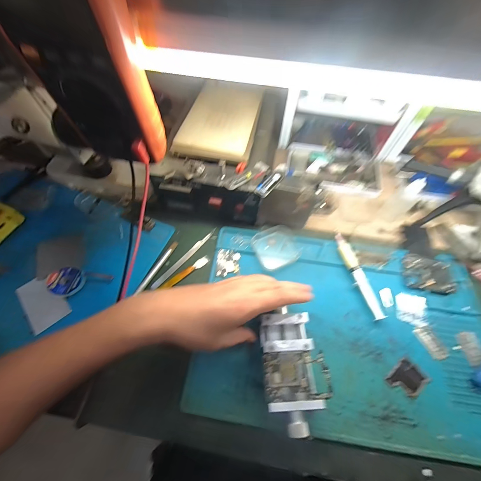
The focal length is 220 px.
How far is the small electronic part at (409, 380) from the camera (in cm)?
26.5
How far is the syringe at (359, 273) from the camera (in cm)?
32.4
